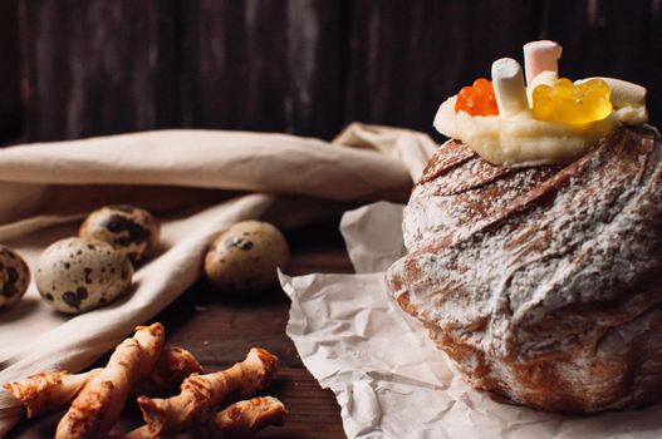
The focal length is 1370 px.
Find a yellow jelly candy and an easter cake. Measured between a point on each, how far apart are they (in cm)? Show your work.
Yellow jelly candy: at (572, 102), depth ≈ 42.8 cm
Easter cake: at (543, 240), depth ≈ 41.7 cm
Offset across the image ≈ 4.4 cm
Depth offset = 42.8 - 41.7 = 1.1 cm
Total distance = √(offset across the image² + depth offset²) = √(4.4² + 1.1²) = 4.5 cm
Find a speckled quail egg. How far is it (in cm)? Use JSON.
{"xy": [82, 275], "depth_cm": 50.7}
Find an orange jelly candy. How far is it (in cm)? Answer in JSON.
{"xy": [477, 99], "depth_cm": 45.1}
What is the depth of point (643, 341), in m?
0.42
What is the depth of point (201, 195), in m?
0.63
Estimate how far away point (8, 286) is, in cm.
50.8
